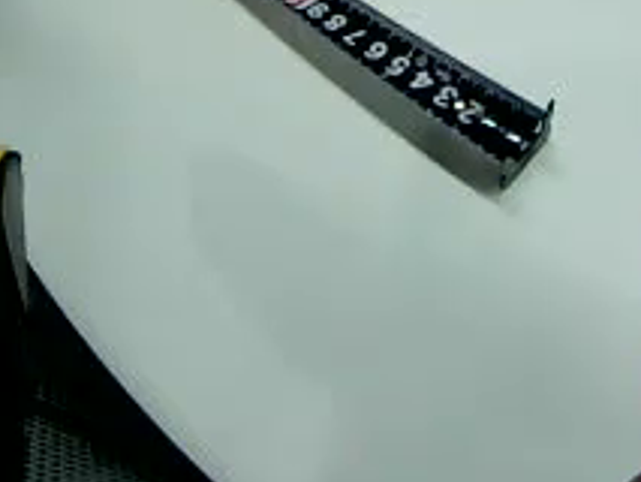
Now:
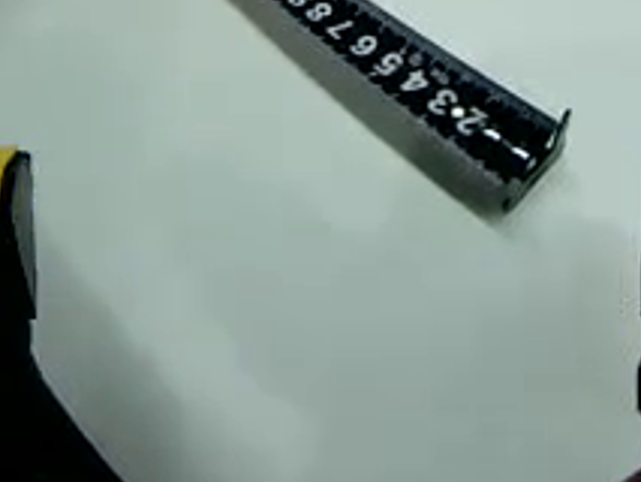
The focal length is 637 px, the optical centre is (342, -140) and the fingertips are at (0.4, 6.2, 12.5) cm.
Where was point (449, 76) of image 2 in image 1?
[451, 75]
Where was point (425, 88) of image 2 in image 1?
[431, 86]
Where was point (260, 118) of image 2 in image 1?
[283, 117]
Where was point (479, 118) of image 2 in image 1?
[478, 110]
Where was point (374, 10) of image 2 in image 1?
[384, 20]
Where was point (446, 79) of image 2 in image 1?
[449, 78]
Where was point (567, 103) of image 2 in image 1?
[552, 95]
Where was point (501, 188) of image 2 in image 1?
[497, 167]
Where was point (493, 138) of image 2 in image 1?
[489, 126]
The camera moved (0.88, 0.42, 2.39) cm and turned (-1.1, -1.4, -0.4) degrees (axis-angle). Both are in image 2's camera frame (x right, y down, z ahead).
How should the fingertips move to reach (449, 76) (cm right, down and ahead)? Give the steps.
Match in image 1: (451, 75)
Lens distortion: small
Without the rotation = (451, 75) rotated by (1.1, 1.4, 0.4) degrees = (465, 63)
Disparity in x = 465 - 449 = 16 px
Pixels from centre = 465 - 342 = 123 px
Depth = (focal length × move right - pixels from centre × move ahead) / disparity = (637 × 0.88 - 123 × 2.39) / 16 = (560.56 - 293.97) / 16 = 266.59 / 16 = 16.7 cm
Right of the camera ≈ 3.0 cm
Down from the camera ≈ 6.0 cm
From the fingertips = (right, down, depth) - fingertips = (3.0, 6.0, 16.7) - (0.4, 6.2, 12.5) = (2.6, -0.2, 4.2) cm
Between the fingers? no
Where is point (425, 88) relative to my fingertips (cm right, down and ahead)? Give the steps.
Match in image 1: (431, 86)
Lens distortion: small
Without the rotation = (431, 86) rotated by (1.1, 1.4, 0.4) degrees = (445, 74)
Disparity in x = 445 - 425 = 20 px
Pixels from centre = 445 - 342 = 103 px
Depth = (focal length × move right - pixels from centre × move ahead) / disparity = (637 × 0.88 - 103 × 2.39) / 20 = (560.56 - 246.17) / 20 = 314.39 / 20 = 15.7 cm
Right of the camera ≈ 2.2 cm
Down from the camera ≈ 6.0 cm
From the fingertips = (right, down, depth) - fingertips = (2.2, 6.0, 15.7) - (0.4, 6.2, 12.5) = (1.8, -0.2, 3.2) cm
Between the fingers? no
